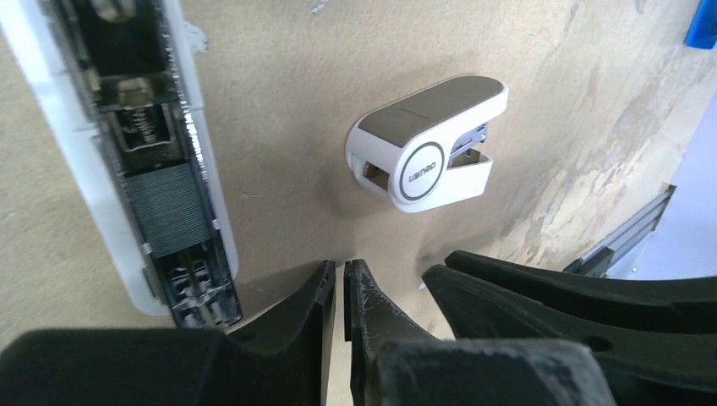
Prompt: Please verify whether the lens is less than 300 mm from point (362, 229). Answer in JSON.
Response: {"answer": true}

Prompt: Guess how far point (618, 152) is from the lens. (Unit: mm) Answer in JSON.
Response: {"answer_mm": 327}

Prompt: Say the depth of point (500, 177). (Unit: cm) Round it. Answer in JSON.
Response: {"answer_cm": 21}

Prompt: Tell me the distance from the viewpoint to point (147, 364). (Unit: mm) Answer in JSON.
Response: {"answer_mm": 31}

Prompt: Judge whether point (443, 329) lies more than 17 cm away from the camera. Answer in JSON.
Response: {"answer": true}

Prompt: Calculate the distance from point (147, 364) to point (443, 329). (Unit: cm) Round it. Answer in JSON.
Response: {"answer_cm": 24}

